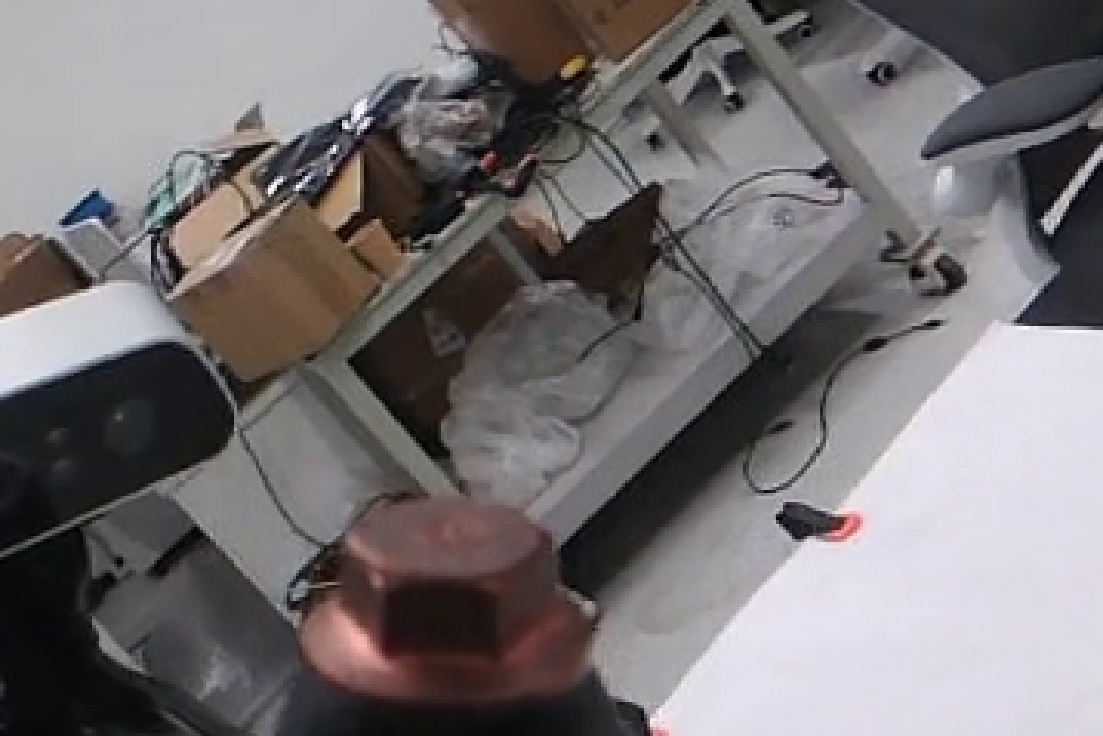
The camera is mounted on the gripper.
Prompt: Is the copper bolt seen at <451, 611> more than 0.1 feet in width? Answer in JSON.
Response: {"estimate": false}

